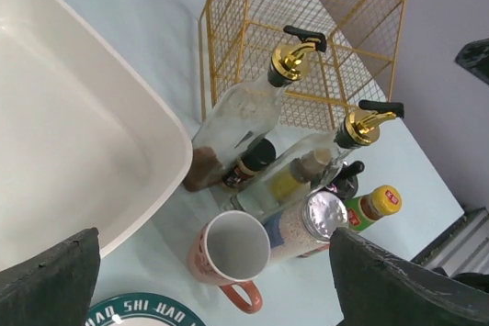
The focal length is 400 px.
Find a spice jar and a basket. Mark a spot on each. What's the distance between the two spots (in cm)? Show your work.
Spice jar: at (300, 227), depth ≈ 45.5 cm
Basket: at (340, 1), depth ≈ 85.0 cm
Offset across the image ≈ 47.9 cm
Depth offset = 85.0 - 45.5 = 39.5 cm
Straight-line distance = √(offset across the image² + depth offset²) = √(47.9² + 39.5²) = 62.1 cm
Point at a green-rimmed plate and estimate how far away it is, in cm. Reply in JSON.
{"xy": [142, 325], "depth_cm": 46.1}
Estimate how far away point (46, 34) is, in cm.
53.8
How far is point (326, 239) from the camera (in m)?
0.442
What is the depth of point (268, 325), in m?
0.532
